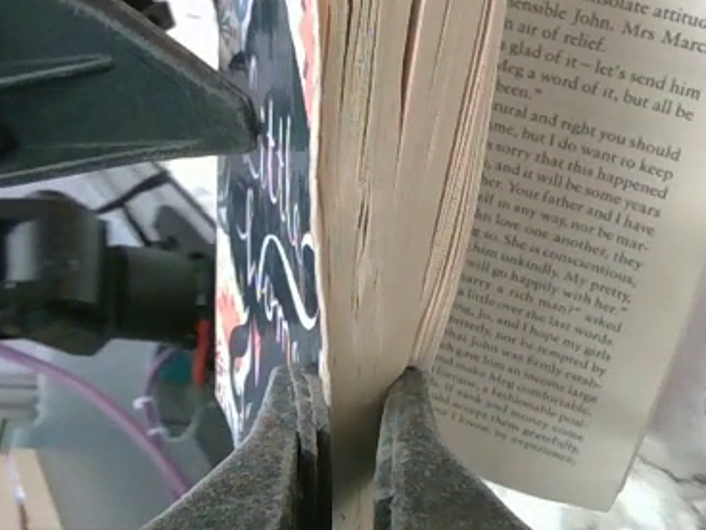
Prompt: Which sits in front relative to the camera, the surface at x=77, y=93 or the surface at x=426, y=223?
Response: the surface at x=426, y=223

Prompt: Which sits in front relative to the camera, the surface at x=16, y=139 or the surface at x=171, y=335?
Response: the surface at x=16, y=139

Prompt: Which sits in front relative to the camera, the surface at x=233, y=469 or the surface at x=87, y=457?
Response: the surface at x=233, y=469

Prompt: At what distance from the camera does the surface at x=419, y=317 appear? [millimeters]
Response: 127 mm

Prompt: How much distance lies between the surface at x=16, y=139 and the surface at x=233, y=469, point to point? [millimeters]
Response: 147 mm

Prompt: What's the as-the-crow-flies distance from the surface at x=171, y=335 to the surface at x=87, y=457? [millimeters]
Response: 235 mm

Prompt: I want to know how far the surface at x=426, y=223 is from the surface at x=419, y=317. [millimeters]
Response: 15 mm

